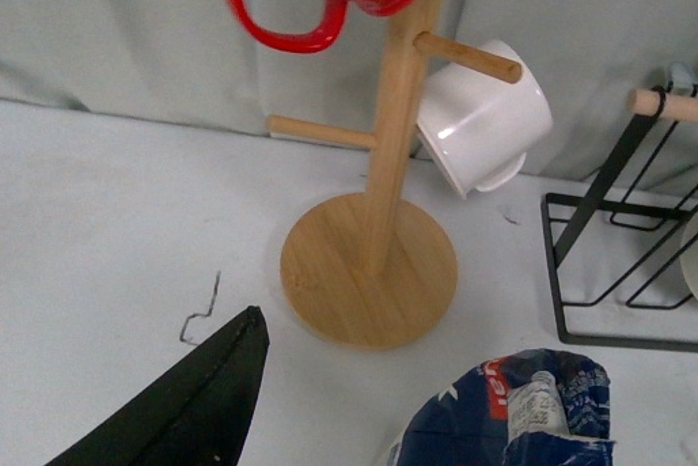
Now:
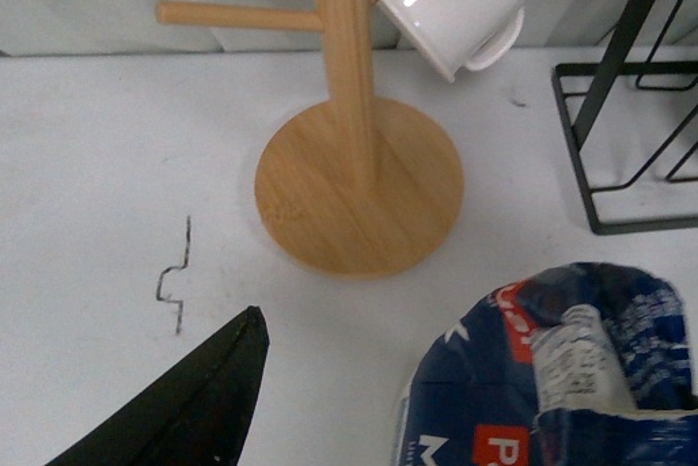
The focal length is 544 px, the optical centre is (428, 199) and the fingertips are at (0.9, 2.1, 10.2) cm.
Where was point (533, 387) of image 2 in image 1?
[503, 435]
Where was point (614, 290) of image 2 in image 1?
[567, 367]
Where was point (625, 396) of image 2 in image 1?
[565, 429]
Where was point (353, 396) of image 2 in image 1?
[337, 451]
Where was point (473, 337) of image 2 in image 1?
[461, 398]
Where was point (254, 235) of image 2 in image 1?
[272, 297]
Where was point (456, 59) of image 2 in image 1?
[470, 182]
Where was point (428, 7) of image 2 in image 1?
[455, 142]
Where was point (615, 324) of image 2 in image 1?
[565, 387]
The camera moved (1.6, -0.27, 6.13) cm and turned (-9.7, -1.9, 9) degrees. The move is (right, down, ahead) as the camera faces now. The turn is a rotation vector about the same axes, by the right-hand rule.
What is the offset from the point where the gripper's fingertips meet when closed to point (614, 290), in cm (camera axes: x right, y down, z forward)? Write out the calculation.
Match in image 1: (567, 367)
Lens distortion: small
Corrected for the turn = (567, 367) rotated by (9.7, 1.9, -9) degrees = (598, 247)
Shift in y = 247 − 290 = -43 px
Pixels from centre = 247 − 199 = 48 px
Depth = (focal length × move down − pixels from centre × move ahead) ÷ shift = (544 × (-0.27) − 48 × 6.13) ÷ (-43) = (-146.88 − 294.24) ÷ (-43) = -441.12 ÷ (-43) = 10.3 cm
Right of the camera = (x − centre x) × depth ÷ focal length = (614 − 428) × 10.3 ÷ 544 = 3.5 cm
Down from the camera = (y − centre y) × depth ÷ focal length = (290 − 199) × 10.3 ÷ 544 = 1.7 cm
Offset = (right, down, depth) − fingertips = (3.5, 1.7, 10.3) − (0.9, 2.1, 10.2) = (2.6, -0.4, 0.1) cm
Would the fingertips close on that exact spot? maybe
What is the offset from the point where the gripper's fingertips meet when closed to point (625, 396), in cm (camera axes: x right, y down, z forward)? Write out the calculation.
Match in image 1: (565, 429)
Lens distortion: small
Corrected for the turn = (565, 429) rotated by (9.7, 1.9, -9) degrees = (603, 305)
Shift in y = 305 − 396 = -91 px
Pixels from centre = 305 − 199 = 106 px
Depth = (focal length × move down − pixels from centre × move ahead) ÷ shift = (544 × (-0.27) − 106 × 6.13) ÷ (-91) = (-146.88 − 649.78) ÷ (-91) = -796.66 ÷ (-91) = 8.8 cm
Right of the camera = (x − centre x) × depth ÷ focal length = (625 − 428) × 8.8 ÷ 544 = 3.2 cm
Down from the camera = (y − centre y) × depth ÷ focal length = (396 − 199) × 8.8 ÷ 544 = 3.2 cm
Offset = (right, down, depth) − fingertips = (3.2, 3.2, 8.8) − (0.9, 2.1, 10.2) = (2.3, 1.1, -1.4) cm
Would the fingertips close on that exact spot? maybe
